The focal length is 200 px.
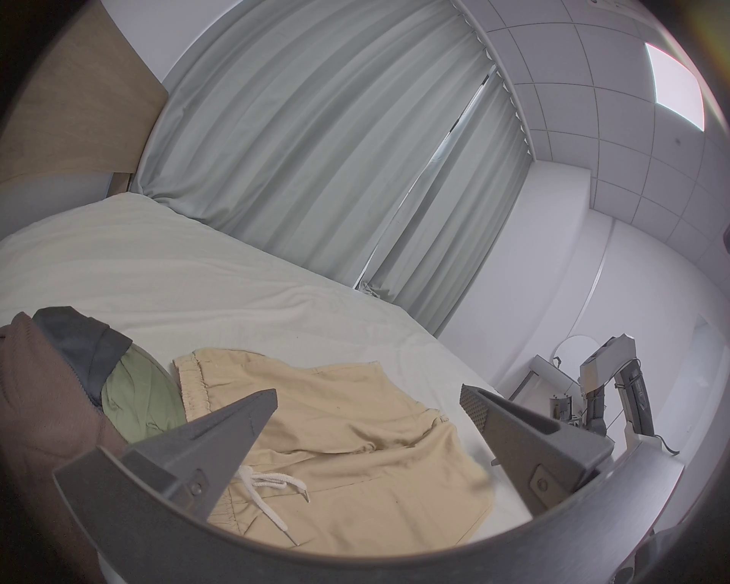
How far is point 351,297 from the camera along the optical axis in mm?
1147

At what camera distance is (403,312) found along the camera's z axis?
5.331 ft

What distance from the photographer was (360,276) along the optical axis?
4.663 feet

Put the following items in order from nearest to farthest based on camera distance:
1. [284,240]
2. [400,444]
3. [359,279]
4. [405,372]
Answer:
1. [400,444]
2. [405,372]
3. [284,240]
4. [359,279]

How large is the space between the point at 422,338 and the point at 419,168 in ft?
3.68

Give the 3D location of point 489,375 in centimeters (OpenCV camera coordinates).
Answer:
(138.4, 91.9, 186.8)

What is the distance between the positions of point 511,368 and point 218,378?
2529 mm

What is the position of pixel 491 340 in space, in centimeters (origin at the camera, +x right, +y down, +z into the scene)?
(139.0, 53.3, 190.8)

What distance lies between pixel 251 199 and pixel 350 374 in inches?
37.79

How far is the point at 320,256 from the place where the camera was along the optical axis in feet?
3.92

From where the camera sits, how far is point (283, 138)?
76.9 cm

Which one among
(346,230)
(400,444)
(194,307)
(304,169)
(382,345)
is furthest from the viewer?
(346,230)

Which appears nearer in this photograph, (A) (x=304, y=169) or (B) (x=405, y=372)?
(B) (x=405, y=372)

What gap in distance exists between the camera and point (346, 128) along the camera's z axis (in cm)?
87.6

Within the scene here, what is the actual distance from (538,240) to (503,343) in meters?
1.24

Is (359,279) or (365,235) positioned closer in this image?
(365,235)

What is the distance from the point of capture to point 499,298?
192.5cm

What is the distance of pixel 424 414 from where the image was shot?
37.8cm

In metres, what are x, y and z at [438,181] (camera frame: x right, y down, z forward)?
(0.547, -0.823, 1.304)

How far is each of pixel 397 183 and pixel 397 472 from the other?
4.502 feet

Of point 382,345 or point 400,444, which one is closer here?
point 400,444

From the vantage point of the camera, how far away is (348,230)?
1.19 m

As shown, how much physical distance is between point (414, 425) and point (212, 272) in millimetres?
619
